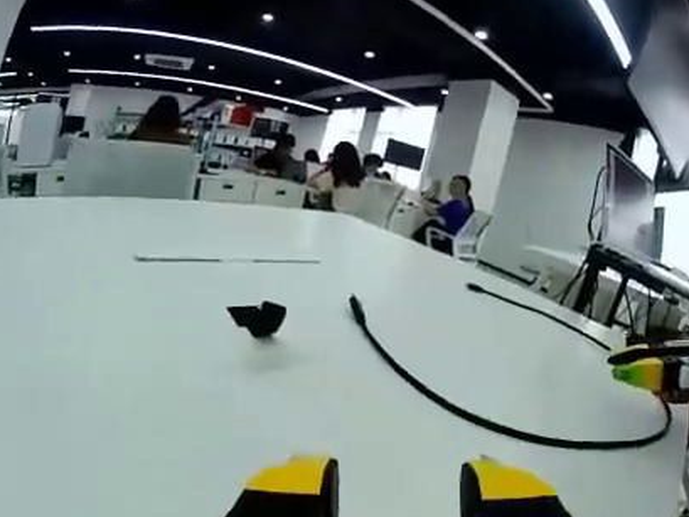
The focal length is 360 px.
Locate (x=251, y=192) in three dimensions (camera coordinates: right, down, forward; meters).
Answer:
(-0.678, -0.480, 2.502)

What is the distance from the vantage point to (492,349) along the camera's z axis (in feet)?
1.231

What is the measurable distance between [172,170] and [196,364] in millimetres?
995

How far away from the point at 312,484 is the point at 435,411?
18.9cm

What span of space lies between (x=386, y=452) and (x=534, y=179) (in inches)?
214.27

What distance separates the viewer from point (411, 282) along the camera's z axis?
591mm

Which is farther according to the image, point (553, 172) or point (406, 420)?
point (553, 172)

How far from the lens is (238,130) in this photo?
5.412 meters

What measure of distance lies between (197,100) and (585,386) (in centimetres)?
731.1

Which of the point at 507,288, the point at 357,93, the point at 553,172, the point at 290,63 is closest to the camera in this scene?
the point at 507,288

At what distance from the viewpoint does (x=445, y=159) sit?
450.4cm

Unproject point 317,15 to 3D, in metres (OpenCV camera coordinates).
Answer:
(-0.421, -2.921, 3.550)

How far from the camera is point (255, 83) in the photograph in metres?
6.144

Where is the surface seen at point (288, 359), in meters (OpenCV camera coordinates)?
(-0.048, 0.083, 0.286)

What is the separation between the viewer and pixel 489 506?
6.8 centimetres

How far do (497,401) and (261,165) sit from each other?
11.918 feet

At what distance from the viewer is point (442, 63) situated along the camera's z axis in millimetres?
4137

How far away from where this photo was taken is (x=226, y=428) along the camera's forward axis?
0.191 meters

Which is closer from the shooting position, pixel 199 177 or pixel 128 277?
pixel 128 277

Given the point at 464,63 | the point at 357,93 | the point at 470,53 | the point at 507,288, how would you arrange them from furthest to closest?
the point at 357,93
the point at 464,63
the point at 470,53
the point at 507,288

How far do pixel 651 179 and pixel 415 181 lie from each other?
14.514 ft

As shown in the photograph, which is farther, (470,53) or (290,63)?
(290,63)

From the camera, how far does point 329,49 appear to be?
4.563 m
